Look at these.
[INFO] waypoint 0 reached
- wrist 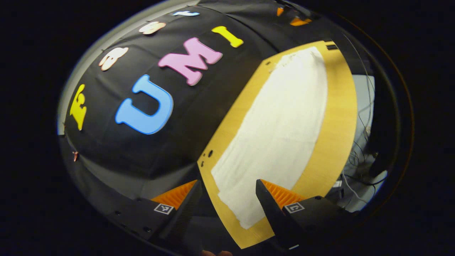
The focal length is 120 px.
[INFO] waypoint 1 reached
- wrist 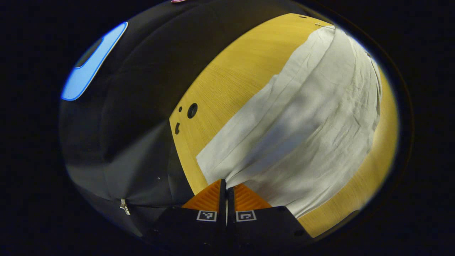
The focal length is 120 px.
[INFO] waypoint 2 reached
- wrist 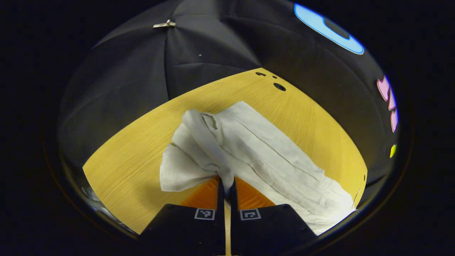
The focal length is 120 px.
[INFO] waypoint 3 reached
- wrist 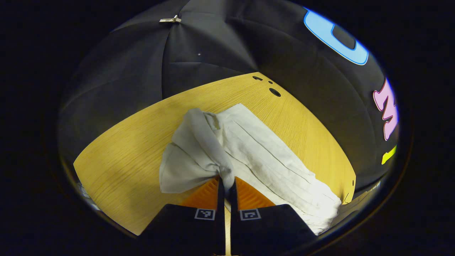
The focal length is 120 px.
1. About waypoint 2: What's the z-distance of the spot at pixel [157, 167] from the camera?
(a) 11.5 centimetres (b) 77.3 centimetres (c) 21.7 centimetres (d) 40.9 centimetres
a
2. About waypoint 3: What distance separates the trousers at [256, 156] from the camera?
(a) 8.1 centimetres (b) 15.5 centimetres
b
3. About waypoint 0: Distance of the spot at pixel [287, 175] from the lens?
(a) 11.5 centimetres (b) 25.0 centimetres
b
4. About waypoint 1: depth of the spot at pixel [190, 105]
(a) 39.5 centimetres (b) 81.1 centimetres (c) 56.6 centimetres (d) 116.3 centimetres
a
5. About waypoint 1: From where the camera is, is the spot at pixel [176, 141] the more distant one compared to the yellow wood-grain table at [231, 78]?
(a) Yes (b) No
a
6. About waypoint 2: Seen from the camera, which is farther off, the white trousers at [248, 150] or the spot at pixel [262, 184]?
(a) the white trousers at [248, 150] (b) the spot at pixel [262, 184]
a
